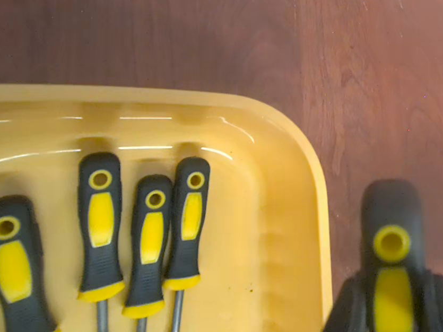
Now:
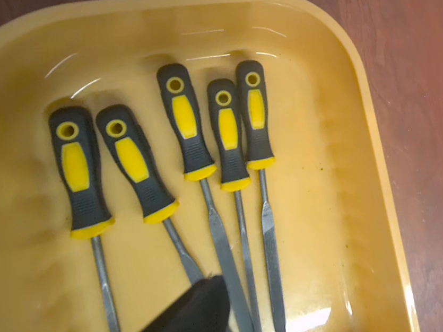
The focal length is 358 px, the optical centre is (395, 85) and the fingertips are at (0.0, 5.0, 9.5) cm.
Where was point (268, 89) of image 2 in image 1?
[210, 193]
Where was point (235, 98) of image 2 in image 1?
[169, 200]
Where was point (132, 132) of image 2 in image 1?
[25, 234]
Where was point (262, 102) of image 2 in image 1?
[200, 208]
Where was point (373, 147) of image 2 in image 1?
[321, 279]
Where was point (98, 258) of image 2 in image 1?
out of view
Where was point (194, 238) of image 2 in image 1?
out of view
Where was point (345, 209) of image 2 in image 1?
out of view
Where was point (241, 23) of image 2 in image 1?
[199, 119]
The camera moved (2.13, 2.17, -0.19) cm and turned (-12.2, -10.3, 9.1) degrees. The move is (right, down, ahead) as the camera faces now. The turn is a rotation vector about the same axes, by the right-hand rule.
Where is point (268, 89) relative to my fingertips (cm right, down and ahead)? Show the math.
Match in image 1: (210, 193)
Lens distortion: small, but non-square pixels can throw off triangulation
Estimated depth ~ 23.7 cm
Right of the camera = (x - centre x) * depth / focal length = (268 - 395) * 23.7 / 358 = -8.4 cm
Down from the camera = (y - centre y) * depth / focal length = (89 - 85) * 23.7 / 358 = 0.3 cm
Offset = (right, down, depth) - fingertips = (-8.4, 0.3, 23.7) - (0.0, 5.0, 9.5) = (-8.4, -4.7, 14.2) cm
Is that point where the fingertips would close? no
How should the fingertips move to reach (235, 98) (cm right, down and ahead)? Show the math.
Match in image 1: (169, 200)
Lens distortion: small, but non-square pixels can throw off triangulation
Estimated depth ~ 21.8 cm
Right of the camera = (x - centre x) * depth / focal length = (235 - 395) * 21.8 / 358 = -9.7 cm
Down from the camera = (y - centre y) * depth / focal length = (98 - 85) * 21.8 / 358 = 0.8 cm
Offset = (right, down, depth) - fingertips = (-9.7, 0.8, 21.8) - (0.0, 5.0, 9.5) = (-9.7, -4.2, 12.3) cm
Is that point where the fingertips would close? no
